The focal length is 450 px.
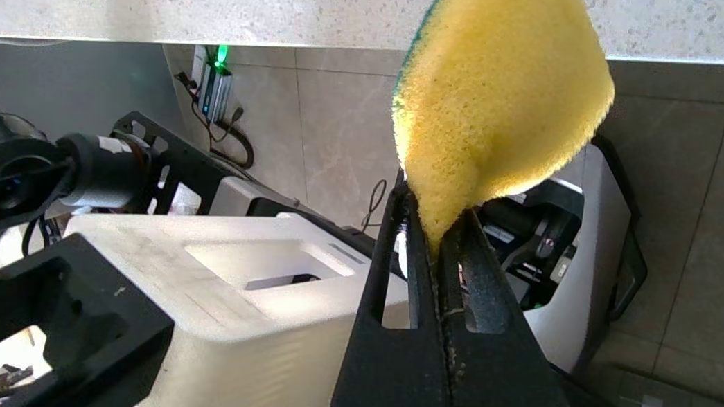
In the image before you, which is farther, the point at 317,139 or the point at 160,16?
the point at 317,139

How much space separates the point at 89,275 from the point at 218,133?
1.73 m

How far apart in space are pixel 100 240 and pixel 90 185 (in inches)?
12.25

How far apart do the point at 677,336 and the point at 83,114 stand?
6.323 ft

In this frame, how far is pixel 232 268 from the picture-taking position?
0.34m

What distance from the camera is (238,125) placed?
1786 millimetres

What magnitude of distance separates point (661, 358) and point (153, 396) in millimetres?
1221

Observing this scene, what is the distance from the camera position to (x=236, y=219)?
376 millimetres

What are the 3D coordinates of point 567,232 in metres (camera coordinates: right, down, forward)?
(0.472, 0.066, 0.997)

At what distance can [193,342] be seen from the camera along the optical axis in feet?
0.68

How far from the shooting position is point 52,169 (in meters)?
0.48

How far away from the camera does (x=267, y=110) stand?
1670mm

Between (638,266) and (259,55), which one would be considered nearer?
(638,266)

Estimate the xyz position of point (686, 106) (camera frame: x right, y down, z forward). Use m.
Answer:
(0.682, -0.203, 0.895)

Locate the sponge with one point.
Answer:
(501,95)

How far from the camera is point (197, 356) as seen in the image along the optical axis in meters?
0.21

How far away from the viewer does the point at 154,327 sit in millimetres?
206

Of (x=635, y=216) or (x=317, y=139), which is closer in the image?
(x=635, y=216)
